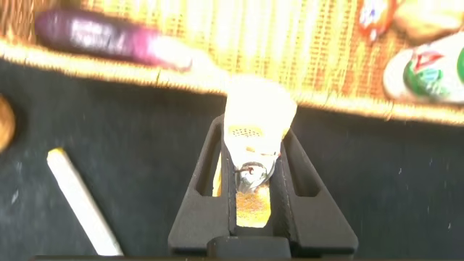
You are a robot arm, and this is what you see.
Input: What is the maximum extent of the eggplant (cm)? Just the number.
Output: 13.1
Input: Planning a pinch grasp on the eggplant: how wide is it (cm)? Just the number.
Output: 3.4
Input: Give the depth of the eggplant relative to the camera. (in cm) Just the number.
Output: 19.3
